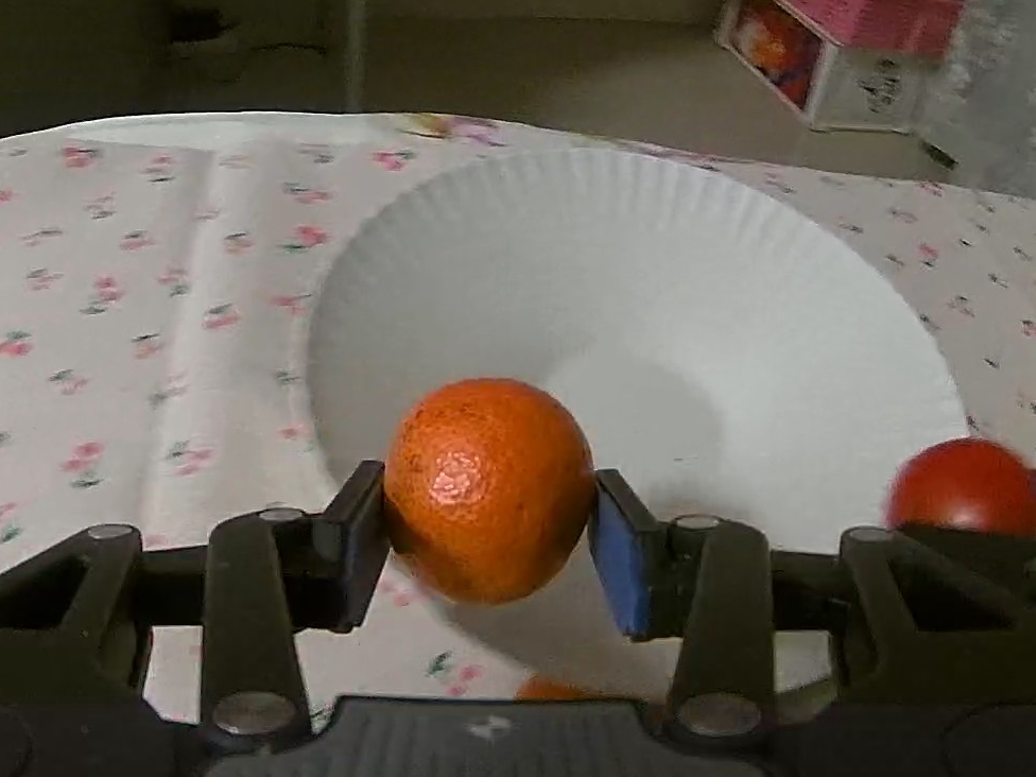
Q1. For someone standing across from the camera and looking straight back at it, is the orange at column 491, row 473 to the left or right of the red tomato at column 964, row 483?
A1. right

Q2. If I put my fingers on the right side of the orange at column 491, row 473, from the camera's view, are they between the orange at column 491, row 473 and the red tomato at column 964, row 483?
A2. yes

